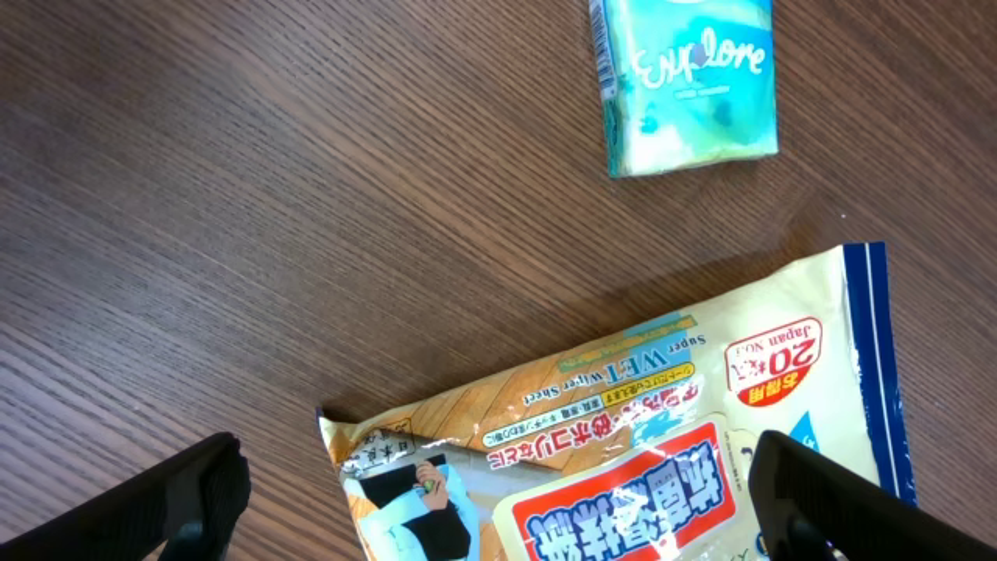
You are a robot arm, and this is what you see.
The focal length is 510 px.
The axial distance from the jaws to the packet seen at (683, 52) is 10.1 cm.
Aligning the fingers with the packet seen at (683, 52), as seen in the wrist camera, takes a vertical move of 6.7 cm up.
With respect to the fingers, the packet seen at (683, 52) is located on the right.
